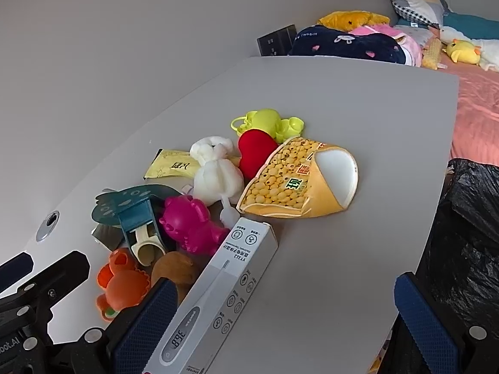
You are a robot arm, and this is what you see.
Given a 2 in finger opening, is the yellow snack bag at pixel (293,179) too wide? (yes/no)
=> Yes
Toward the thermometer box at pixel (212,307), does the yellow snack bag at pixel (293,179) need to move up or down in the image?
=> Down
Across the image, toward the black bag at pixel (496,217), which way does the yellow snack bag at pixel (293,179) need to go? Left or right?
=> Right
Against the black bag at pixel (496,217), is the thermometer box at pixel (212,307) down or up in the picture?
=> Down
